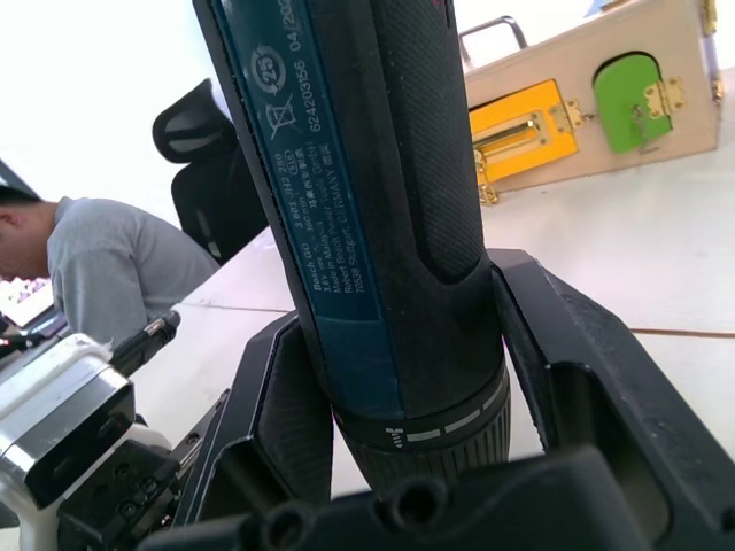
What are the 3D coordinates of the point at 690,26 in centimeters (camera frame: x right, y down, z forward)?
(19.9, -15.1, 27.5)

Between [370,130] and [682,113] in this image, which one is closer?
[370,130]

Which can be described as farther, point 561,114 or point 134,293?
point 134,293

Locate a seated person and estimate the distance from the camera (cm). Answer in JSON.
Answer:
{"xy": [70, 257], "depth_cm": 84.9}

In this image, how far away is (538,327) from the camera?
0.062 m

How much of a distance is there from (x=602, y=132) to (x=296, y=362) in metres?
0.347

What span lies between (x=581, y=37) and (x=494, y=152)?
105 mm

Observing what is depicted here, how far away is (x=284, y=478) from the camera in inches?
2.51

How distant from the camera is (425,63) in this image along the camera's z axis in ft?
0.198

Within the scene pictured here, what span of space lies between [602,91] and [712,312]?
179 millimetres

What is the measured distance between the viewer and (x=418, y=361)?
7.2 centimetres

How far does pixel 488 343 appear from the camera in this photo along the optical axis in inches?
3.06

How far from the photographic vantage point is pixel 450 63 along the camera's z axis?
0.064m

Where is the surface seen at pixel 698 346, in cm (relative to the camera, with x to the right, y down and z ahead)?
(15.1, 3.4, 20.3)

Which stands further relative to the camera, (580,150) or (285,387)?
(580,150)

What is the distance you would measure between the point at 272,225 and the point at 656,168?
36.3 cm

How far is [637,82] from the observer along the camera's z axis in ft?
0.995

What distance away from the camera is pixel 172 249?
0.932 metres
